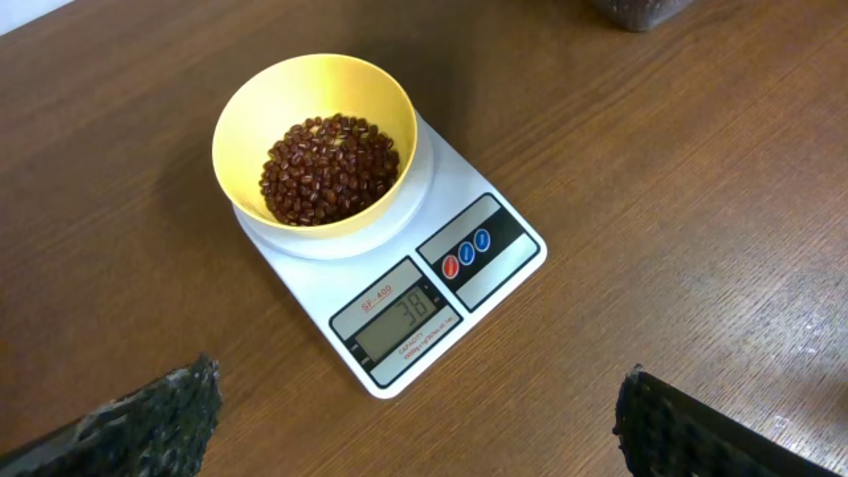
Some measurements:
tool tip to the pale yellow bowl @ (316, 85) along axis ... 22.9 centimeters
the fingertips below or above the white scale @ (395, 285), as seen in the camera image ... below
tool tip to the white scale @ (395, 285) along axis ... 16.8 centimeters
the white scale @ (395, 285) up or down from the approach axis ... down
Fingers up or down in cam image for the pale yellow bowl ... up
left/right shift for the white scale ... left: 1.9 centimeters
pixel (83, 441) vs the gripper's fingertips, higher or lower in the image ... lower
